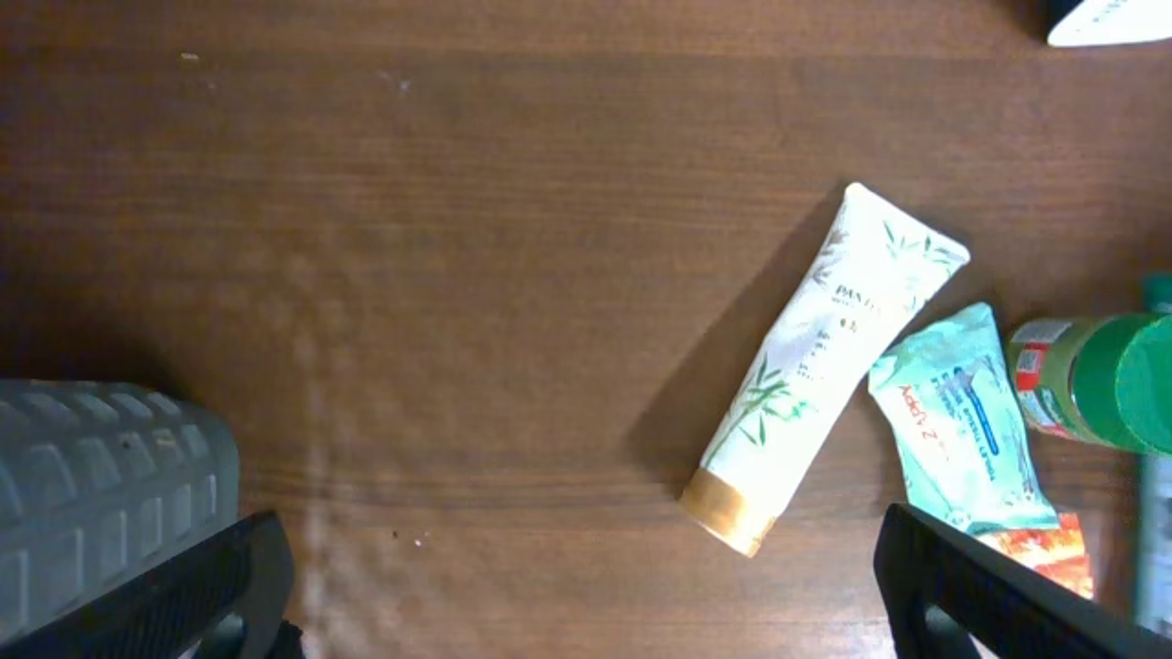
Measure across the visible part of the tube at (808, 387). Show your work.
Real size: about 21.1 cm
Edges: (718, 537), (911, 217)
Size in pixels = sqrt((911 - 718)^2 + (537 - 217)^2) = 374 px
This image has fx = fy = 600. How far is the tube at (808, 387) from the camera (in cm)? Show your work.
Depth = focal length * real size / size in pixels = 600 * 21.1 / 374 = 33.9 cm
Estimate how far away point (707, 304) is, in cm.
35.1
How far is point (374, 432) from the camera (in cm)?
34.6
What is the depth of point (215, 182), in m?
0.35
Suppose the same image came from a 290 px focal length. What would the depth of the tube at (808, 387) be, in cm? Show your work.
Depth = focal length * real size / size in pixels = 290 * 21.1 / 374 = 16.4 cm
